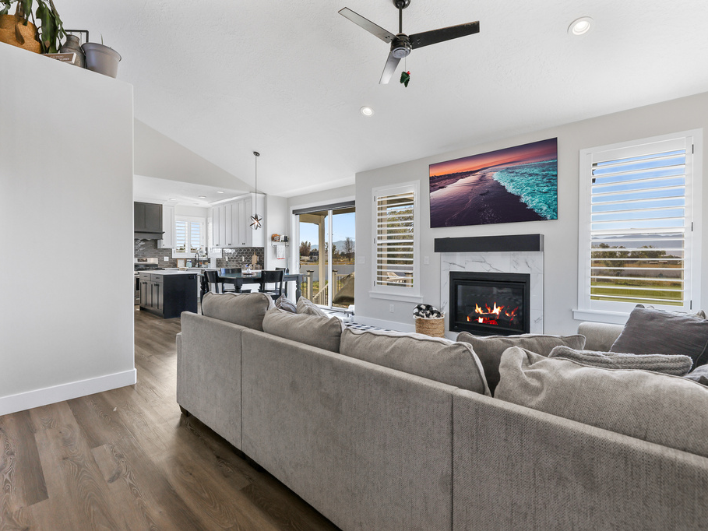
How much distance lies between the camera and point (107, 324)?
302 cm

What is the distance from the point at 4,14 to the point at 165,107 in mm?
2503

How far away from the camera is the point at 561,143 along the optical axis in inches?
150

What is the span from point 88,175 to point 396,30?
9.07 feet

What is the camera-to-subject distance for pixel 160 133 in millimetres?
6075

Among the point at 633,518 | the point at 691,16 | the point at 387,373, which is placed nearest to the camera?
the point at 633,518

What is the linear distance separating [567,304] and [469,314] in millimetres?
1155

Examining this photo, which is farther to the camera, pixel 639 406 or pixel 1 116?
pixel 1 116

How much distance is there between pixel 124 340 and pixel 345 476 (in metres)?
2.59

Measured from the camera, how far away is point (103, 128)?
3.01 meters

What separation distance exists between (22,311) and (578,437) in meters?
3.40

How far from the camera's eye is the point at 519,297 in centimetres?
418

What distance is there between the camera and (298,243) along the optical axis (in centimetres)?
799

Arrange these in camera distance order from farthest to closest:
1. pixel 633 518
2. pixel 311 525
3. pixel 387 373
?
1. pixel 311 525
2. pixel 387 373
3. pixel 633 518

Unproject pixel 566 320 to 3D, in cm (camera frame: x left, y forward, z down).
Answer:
(-223, 379, 57)

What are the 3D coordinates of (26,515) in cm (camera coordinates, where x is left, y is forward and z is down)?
(138, 156, 106)

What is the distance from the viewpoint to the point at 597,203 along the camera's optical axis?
3.57 meters

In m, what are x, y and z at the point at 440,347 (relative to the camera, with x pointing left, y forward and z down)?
(-0.29, 1.22, 0.27)

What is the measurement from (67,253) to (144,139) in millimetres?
3847

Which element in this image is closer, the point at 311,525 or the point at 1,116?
the point at 311,525

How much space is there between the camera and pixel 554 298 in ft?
12.7

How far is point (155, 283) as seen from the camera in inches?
248
